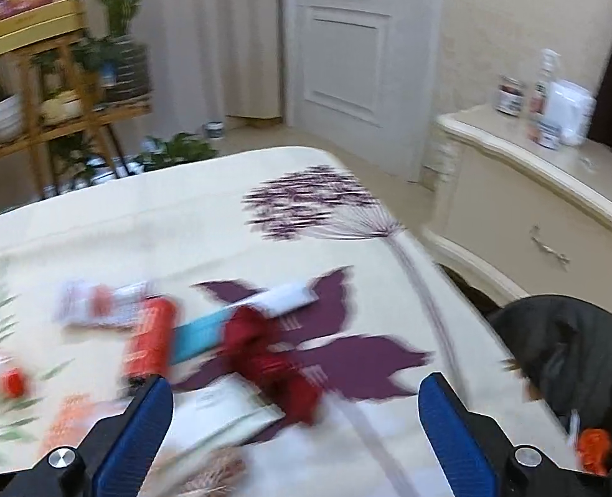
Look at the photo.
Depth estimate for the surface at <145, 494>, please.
It's roughly 5.3 in from the lens.
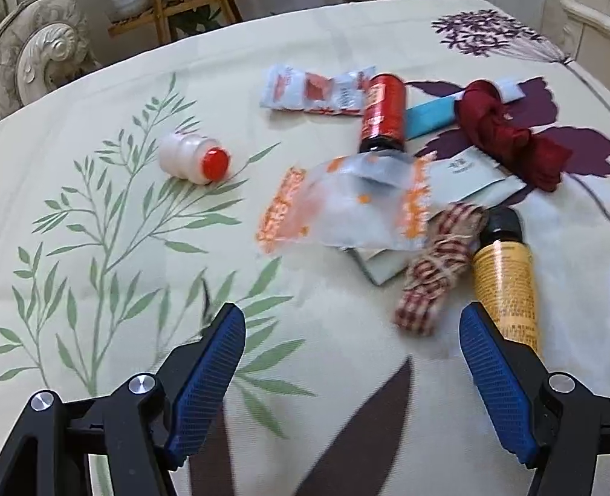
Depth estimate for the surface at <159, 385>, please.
It's roughly 3.1 in from the lens.
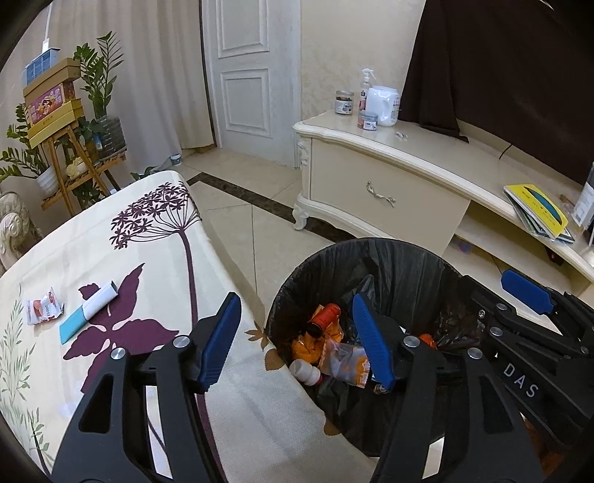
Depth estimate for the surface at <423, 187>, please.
It's roughly 24.2 in from the lens.
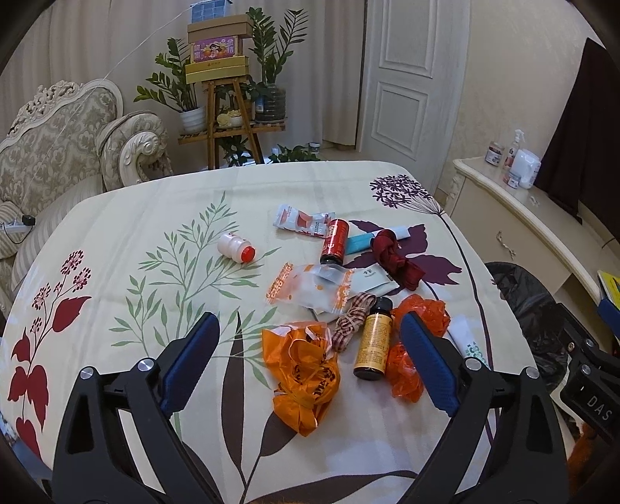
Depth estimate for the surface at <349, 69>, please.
It's roughly 61.6 in from the lens.
